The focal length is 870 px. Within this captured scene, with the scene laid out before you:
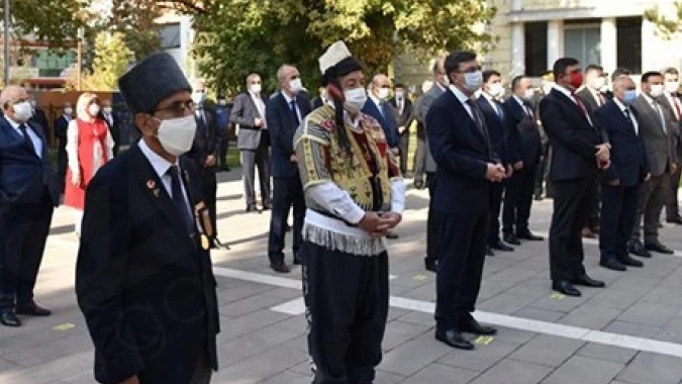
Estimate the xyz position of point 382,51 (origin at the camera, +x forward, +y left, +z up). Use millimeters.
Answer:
(25539, -1189, 4103)

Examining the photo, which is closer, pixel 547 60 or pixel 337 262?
pixel 337 262

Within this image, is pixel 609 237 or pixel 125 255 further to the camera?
pixel 609 237

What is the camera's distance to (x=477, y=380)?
17.9 feet

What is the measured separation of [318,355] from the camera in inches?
187

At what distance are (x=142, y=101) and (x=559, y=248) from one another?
559 cm

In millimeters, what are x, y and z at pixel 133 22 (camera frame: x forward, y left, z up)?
(31099, 7519, 6156)

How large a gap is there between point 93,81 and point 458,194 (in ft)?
153

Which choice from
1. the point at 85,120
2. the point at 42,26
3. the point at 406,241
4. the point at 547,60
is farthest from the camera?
the point at 547,60

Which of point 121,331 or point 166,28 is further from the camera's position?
point 166,28

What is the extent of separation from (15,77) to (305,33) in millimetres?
40110

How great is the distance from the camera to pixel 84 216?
288cm

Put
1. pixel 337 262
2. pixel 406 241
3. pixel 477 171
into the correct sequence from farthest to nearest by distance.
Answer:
pixel 406 241 → pixel 477 171 → pixel 337 262

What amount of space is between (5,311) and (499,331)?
370cm

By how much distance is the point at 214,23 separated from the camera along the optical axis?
25.6 meters

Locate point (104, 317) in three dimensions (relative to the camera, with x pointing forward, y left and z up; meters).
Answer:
(2.84, 0.78, -0.42)

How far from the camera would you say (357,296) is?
4683mm

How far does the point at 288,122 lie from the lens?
863 cm

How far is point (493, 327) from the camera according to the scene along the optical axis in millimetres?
6516

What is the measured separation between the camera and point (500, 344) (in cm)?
627

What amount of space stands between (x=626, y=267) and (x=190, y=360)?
702 centimetres

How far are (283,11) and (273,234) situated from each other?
15812mm

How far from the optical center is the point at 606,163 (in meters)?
8.03
